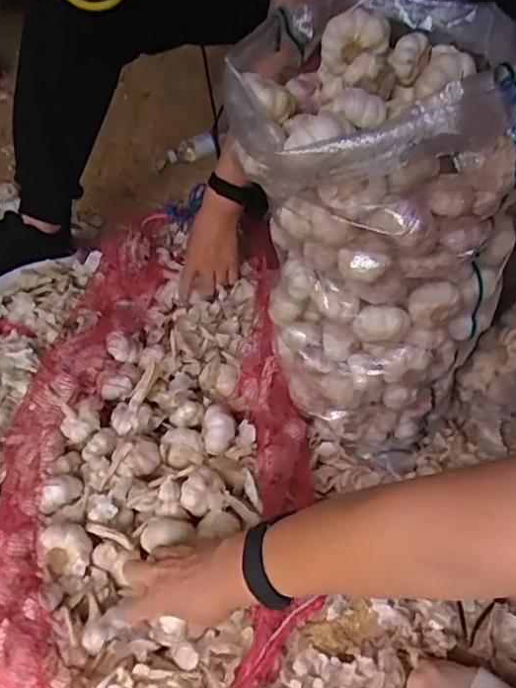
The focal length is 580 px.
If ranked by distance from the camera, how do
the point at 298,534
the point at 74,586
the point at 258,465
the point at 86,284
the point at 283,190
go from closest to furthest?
1. the point at 298,534
2. the point at 283,190
3. the point at 74,586
4. the point at 258,465
5. the point at 86,284

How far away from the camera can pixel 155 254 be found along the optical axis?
1025 millimetres

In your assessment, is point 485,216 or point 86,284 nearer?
point 485,216

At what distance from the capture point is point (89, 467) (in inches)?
28.30

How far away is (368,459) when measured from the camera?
2.541 feet

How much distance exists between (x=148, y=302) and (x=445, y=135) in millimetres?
570

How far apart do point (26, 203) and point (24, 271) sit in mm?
119

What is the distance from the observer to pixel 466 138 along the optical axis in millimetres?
492

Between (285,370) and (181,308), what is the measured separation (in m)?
0.245

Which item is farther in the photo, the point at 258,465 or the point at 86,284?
the point at 86,284

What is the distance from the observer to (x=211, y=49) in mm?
1000

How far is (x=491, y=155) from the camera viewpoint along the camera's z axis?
0.521 m

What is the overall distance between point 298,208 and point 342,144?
11.1cm

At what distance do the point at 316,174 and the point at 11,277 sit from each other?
0.715 m

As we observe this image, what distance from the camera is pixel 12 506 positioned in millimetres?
751

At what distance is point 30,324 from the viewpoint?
0.988 meters

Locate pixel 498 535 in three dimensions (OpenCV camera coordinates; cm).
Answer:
(13.1, 10.4, 30.9)

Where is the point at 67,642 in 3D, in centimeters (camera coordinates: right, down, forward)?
(-19.3, 30.3, 59.4)

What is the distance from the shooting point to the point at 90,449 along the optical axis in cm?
75.1

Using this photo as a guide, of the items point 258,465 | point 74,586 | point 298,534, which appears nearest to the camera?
point 298,534

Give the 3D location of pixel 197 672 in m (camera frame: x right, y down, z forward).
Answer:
(-0.060, 0.331, 0.584)

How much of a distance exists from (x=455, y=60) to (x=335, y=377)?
36.2cm

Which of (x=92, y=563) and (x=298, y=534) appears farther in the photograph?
(x=92, y=563)
